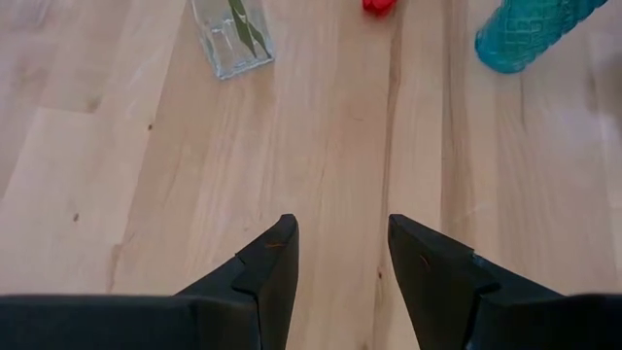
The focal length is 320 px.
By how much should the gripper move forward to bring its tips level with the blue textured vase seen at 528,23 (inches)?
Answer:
6.7
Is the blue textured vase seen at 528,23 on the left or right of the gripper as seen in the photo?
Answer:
right
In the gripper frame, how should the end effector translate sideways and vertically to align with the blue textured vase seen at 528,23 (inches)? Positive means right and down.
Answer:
6.1, -3.4
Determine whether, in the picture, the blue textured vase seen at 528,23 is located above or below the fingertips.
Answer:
above
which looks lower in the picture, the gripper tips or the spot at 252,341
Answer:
the spot at 252,341
